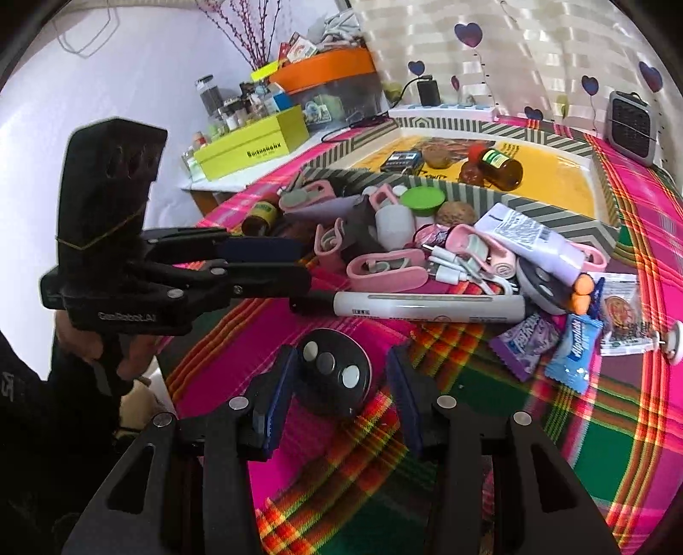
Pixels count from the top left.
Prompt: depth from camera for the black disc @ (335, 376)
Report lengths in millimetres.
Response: 112

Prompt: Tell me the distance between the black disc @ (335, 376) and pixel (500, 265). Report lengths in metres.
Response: 0.107

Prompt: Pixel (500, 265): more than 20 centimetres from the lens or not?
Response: No.

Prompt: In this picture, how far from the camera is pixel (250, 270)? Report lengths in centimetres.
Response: 12.4

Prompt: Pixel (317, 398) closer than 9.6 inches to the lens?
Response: Yes.

